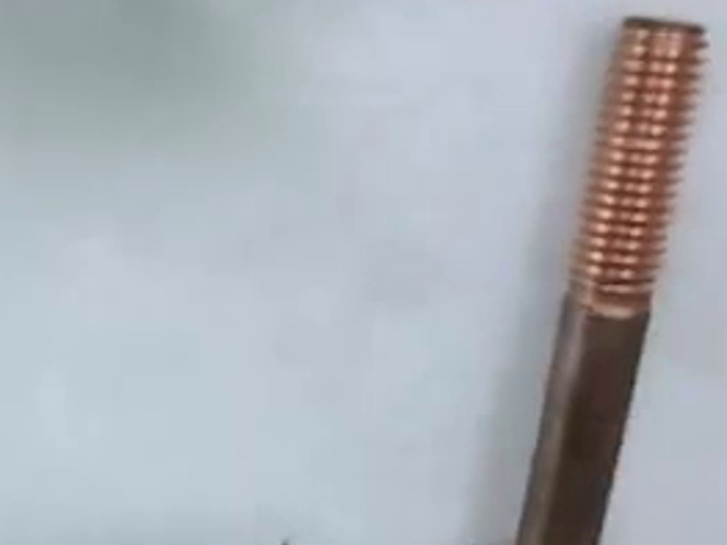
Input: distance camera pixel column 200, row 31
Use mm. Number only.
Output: 140
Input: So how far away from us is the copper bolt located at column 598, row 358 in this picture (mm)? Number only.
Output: 144
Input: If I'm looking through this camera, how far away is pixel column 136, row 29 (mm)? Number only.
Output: 140
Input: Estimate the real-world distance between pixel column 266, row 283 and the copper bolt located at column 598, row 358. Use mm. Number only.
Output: 40
